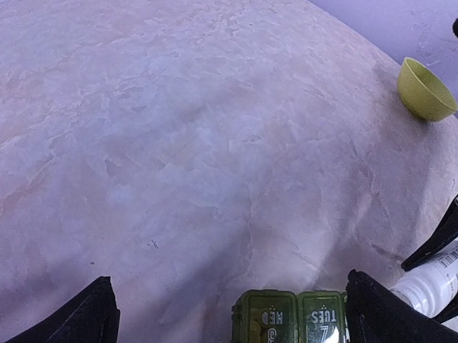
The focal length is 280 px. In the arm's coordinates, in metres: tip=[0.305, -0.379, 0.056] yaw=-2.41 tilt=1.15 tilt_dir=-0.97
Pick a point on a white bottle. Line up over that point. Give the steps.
White bottle: pixel (431, 285)
Where the gripper would land: (206, 307)
Error right in the picture ≈ 0.101 m
Error up in the picture ≈ -0.007 m, ignoring height (the point only appears above the landing spot because of the viewpoint)
Picture right, in the arm's axes = (cos(yaw), sin(yaw)) = (cos(-2.41), sin(-2.41)) = (-0.744, -0.668)
Picture up, in the arm's axes = (-sin(yaw), cos(yaw)) = (0.668, -0.744)
Move = error right * picture right + error up * picture up = 0.101 * (-0.744, -0.668) + (-0.007) * (0.668, -0.744) = (-0.080, -0.062) m
Target = tip + move = (0.305, -0.379) + (-0.080, -0.062) = (0.225, -0.441) m
Length of the move = sqrt((-0.080)^2 + (-0.062)^2) = 0.101 m
Lined up before the move (within 0.02 m)? 0.101 >= 0.02, so no
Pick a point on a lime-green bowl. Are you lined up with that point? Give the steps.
Lime-green bowl: pixel (424, 94)
Where the gripper would land: (206, 307)
Error right in the picture ≈ 0.274 m
Error up in the picture ≈ 0.227 m
Picture right, in the arm's axes = (cos(yaw), sin(yaw)) = (cos(-2.41), sin(-2.41)) = (-0.744, -0.668)
Picture up, in the arm's axes = (-sin(yaw), cos(yaw)) = (0.668, -0.744)
Move = error right * picture right + error up * picture up = 0.274 * (-0.744, -0.668) + 0.227 * (0.668, -0.744) = (-0.052, -0.352) m
Target = tip + move = (0.305, -0.379) + (-0.052, -0.352) = (0.253, -0.731) m
Length of the move = sqrt((-0.052)^2 + (-0.352)^2) = 0.356 m
Lined up (within 0.02 m)? 0.356 >= 0.02, so no
